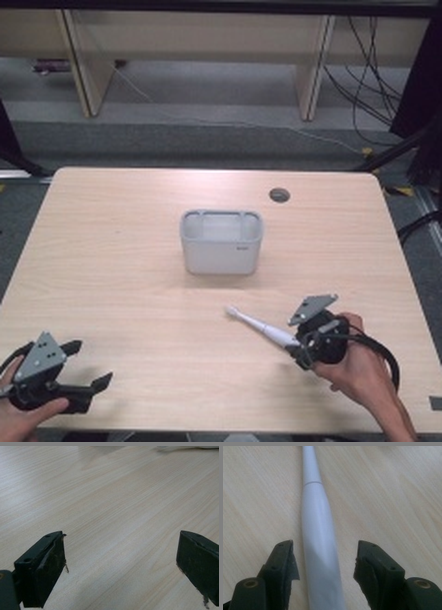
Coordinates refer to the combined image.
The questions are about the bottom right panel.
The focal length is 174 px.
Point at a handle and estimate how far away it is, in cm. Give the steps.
Pixel: (318, 521)
Edges: (303, 544), (336, 540)
Apparent span = √((336 - 303)² + (544 - 540)²) = 33 px
Physical span ≈ 2.6 cm
Distance = focal length · physical span / apparent span = 174 · 2.6 / 33 = 13.7 cm
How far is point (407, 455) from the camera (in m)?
0.175
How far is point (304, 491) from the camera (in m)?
0.145
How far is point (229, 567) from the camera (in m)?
0.134
